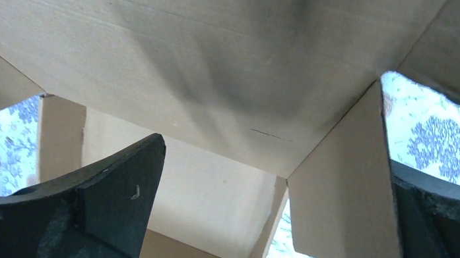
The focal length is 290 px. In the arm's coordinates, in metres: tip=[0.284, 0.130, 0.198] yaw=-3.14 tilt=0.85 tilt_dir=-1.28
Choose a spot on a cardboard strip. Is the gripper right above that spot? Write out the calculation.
Cardboard strip: at (62, 113)
Spot straight below the gripper: (256, 132)
Offset right in the picture ≈ -0.238 m
Offset up in the picture ≈ -0.003 m
Picture right, in the arm's axes = (cos(yaw), sin(yaw)) = (cos(-3.14), sin(-3.14)) = (-1.000, -0.002)
Picture up, in the arm's axes = (-sin(yaw), cos(yaw)) = (0.002, -1.000)
Move = offset right · picture right + offset up · picture up = -0.238 · (-1.000, -0.002) + (-0.003) · (0.002, -1.000) = (0.238, 0.003) m
Target = tip + move = (0.284, 0.130) + (0.238, 0.003) = (0.522, 0.133) m
Distance to move = √(0.238² + 0.003²) = 0.238 m
Lined up (within 0.02 m)? 0.238 ≥ 0.02, so no
